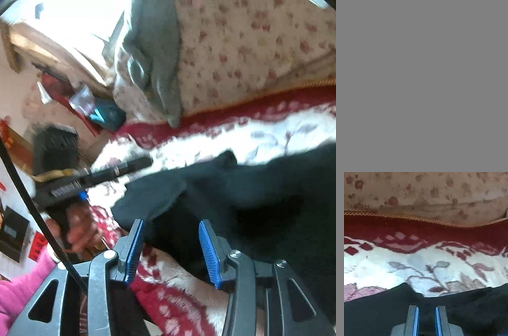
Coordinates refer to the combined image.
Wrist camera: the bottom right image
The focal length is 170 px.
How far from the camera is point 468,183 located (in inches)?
19.79

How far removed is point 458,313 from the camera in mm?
198

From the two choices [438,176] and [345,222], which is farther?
[438,176]

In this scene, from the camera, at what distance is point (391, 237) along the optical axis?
355mm

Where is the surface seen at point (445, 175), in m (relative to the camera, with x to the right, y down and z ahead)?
(0.055, -0.220, 0.453)

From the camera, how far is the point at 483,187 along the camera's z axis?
0.538 meters

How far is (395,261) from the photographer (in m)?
0.303

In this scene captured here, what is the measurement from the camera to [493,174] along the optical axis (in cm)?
56.2

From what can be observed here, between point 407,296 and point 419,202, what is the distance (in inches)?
11.11

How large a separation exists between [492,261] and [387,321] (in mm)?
358

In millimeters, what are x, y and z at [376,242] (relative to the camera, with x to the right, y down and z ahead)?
(-95, -24, 324)

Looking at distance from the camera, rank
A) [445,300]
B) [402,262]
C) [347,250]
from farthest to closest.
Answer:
[402,262] → [347,250] → [445,300]

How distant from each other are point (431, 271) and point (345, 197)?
0.243 m

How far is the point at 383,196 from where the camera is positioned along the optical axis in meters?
0.380

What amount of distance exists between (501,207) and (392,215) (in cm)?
42.7

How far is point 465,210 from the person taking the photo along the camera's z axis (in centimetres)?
52.3

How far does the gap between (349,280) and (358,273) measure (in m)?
0.021

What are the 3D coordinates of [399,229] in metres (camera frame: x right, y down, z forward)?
(-0.060, -0.056, 0.389)

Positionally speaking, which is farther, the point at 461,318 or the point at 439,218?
the point at 439,218

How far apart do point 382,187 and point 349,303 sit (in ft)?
0.928

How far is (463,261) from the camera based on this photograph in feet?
1.273

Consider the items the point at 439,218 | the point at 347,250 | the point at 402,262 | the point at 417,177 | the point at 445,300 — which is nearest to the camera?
the point at 445,300

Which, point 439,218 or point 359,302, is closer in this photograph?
point 359,302
